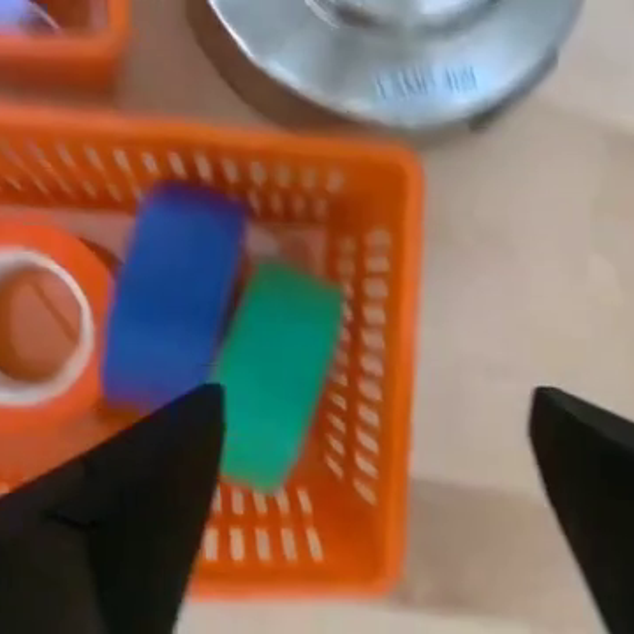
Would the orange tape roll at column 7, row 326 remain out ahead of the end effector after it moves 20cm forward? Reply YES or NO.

NO

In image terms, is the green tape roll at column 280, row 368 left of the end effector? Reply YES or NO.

YES

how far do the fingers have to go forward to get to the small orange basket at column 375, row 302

5.5cm from the fingertips.

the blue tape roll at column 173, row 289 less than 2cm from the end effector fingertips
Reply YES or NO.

NO

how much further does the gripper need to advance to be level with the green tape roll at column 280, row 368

Around 2.4cm forward.

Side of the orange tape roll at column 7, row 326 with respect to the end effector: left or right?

Should be left.

